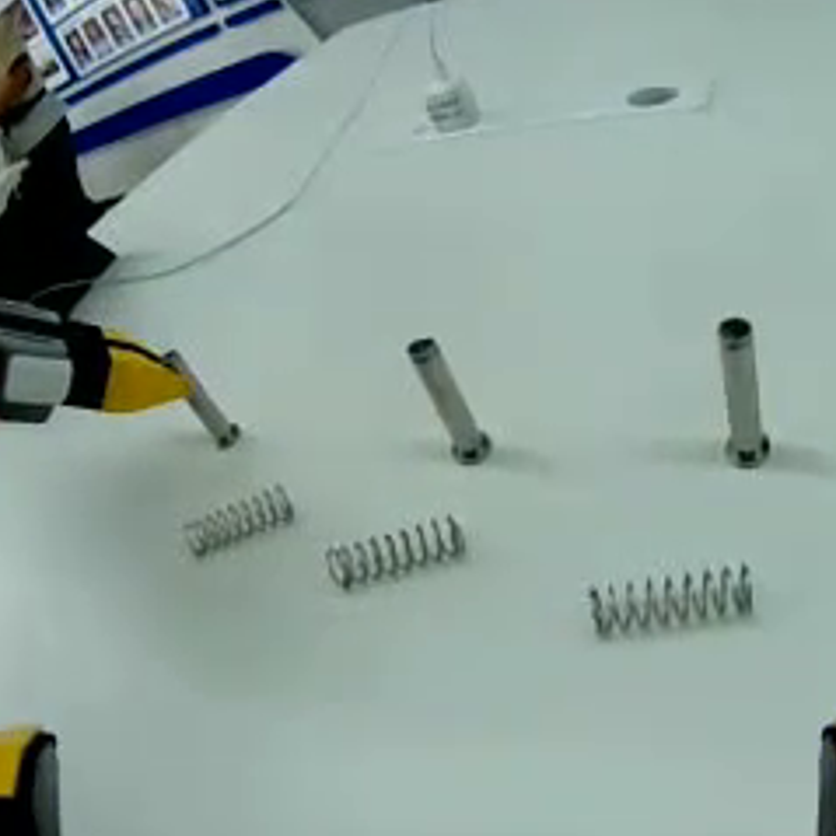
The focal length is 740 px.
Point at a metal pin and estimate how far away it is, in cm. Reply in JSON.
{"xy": [470, 445], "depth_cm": 30.0}
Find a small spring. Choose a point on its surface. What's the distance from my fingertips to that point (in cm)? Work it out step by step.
Where the fingertips would meet: at (462, 730), depth: about 12.5 cm
Small spring: at (421, 543), depth: about 27.5 cm
Ahead = object depth - fingertip depth = 27.5 - 12.5 = 15.0 cm
Right of the fingertips: about -1.1 cm
Down from the fingertips: about -0.5 cm
Distance = sqrt(ahead^2 + right^2 + down^2) = sqrt(15.0^2 + (-1.1)^2 + (-0.5)^2) = 15.0 cm
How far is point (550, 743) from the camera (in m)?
0.201
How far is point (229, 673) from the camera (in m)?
0.264
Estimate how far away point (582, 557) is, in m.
0.248
